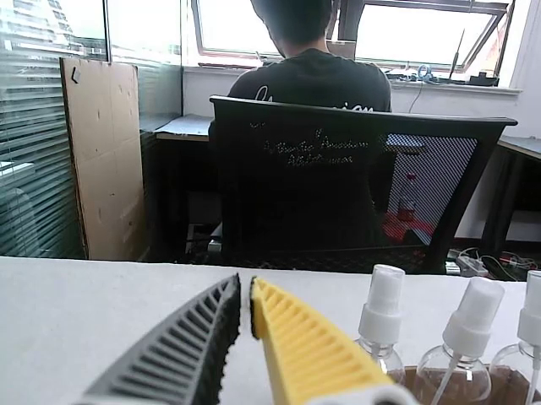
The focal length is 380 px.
Of point <352, 261> and point <318, 381>, the more remote from the camera is point <352, 261>.
Point <248, 119> sits 62.0 centimetres from the camera.
Straight-line distance, point <248, 119> to point <318, 381>: 56.8 centimetres.
Depth comparison of point <90, 115> and point <514, 75>: the farther is point <514, 75>.
Between point <317, 174> and point <489, 267>, the one closer to the camera is point <317, 174>.
